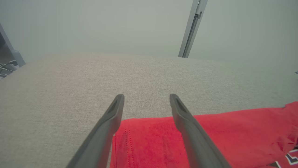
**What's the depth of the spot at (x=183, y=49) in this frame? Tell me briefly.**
About 67 cm from the camera.

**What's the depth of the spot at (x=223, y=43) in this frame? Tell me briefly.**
About 66 cm from the camera.

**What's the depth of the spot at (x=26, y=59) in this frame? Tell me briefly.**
About 61 cm from the camera.

